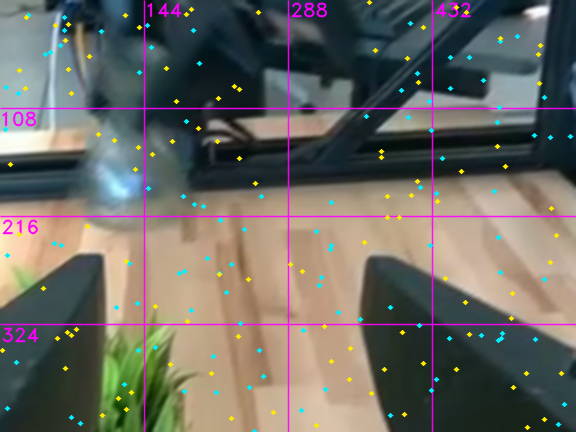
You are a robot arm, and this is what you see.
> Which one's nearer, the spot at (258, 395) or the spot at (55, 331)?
The spot at (55, 331).
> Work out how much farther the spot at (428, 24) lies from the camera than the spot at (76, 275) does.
84 cm.
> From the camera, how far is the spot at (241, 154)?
76 cm.
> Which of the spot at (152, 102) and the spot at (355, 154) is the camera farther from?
The spot at (355, 154).
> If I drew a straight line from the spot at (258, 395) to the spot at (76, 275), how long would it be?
40 cm.
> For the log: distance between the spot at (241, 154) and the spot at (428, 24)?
32 cm.
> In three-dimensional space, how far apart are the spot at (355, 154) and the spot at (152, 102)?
35 cm.
